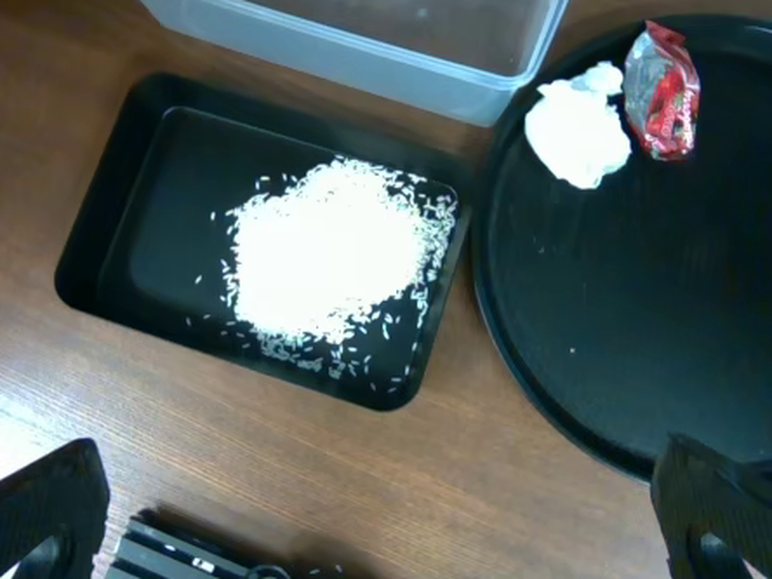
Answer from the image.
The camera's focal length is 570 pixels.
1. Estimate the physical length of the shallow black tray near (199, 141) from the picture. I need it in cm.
27.4
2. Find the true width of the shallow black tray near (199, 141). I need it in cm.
19.4
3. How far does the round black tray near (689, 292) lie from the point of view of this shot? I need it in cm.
42.0
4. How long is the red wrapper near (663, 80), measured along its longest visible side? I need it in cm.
9.9
